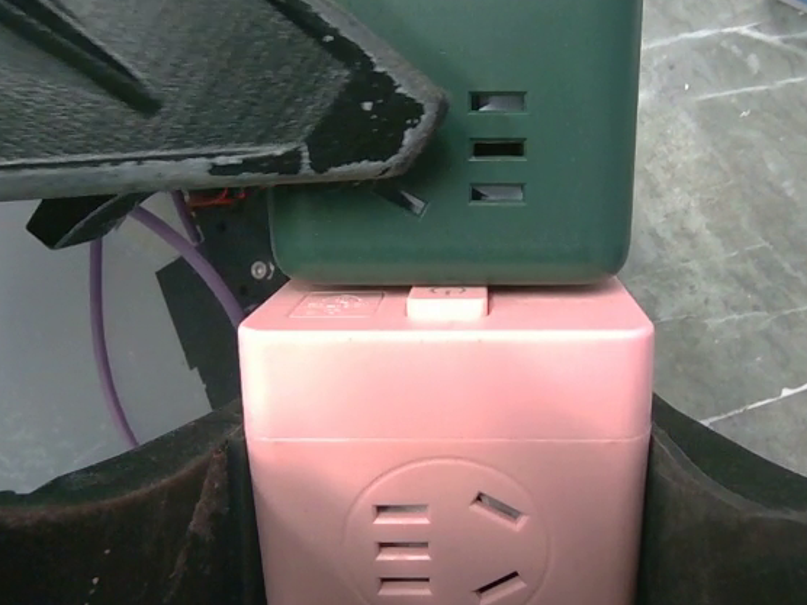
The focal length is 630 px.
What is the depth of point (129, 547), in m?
0.06
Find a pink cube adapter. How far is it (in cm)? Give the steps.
Location: (447, 495)
Edge pixels: (248, 460), (646, 460)
Size in pixels = 646 − 248 = 398 px
Real size ≈ 5.7 cm
Distance = focal length × real size / size in pixels = 630 × 5.7 / 398 = 9.0 cm
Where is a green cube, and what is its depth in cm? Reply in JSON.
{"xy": [455, 161], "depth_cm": 8.9}
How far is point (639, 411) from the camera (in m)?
0.09
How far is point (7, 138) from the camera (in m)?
0.08
